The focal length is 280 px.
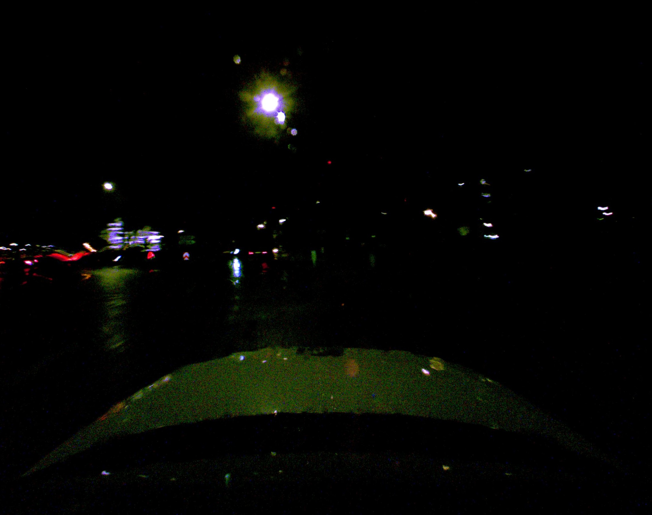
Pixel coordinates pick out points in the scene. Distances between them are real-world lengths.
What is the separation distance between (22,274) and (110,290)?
19.0 m

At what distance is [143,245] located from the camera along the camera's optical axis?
31.5 meters

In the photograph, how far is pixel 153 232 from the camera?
1256 inches

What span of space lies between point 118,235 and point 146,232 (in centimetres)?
260

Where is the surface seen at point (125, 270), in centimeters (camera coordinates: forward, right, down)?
(3534, -2605, 163)

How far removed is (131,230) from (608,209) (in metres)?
41.9

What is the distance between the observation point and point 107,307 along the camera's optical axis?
7712 mm

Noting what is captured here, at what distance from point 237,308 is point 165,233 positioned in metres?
24.9

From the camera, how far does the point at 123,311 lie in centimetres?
687

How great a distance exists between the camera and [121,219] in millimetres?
30117

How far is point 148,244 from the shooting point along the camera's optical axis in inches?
1249

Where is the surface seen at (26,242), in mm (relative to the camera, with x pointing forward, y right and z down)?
(41166, -46018, -2353)

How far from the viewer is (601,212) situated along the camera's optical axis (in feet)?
63.0

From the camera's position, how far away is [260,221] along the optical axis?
27056 mm

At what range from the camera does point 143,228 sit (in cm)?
3130

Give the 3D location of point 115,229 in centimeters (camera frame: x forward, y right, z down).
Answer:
(2985, -2324, -306)
